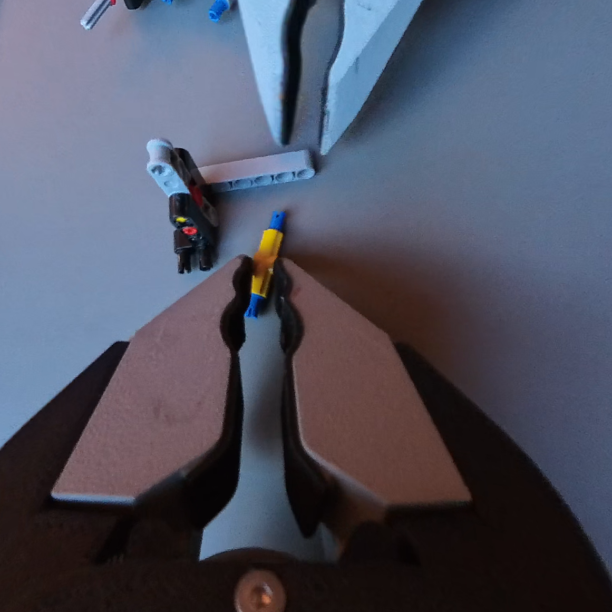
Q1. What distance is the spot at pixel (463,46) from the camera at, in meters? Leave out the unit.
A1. 0.171

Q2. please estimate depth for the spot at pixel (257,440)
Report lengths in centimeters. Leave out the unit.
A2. 14.2

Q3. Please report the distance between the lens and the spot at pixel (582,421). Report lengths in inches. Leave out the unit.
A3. 5.5

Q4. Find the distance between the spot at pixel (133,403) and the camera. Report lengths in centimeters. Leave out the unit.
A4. 7.7

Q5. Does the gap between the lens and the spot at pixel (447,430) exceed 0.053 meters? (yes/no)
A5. yes

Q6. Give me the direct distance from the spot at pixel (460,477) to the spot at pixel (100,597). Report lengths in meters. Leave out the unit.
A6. 0.054

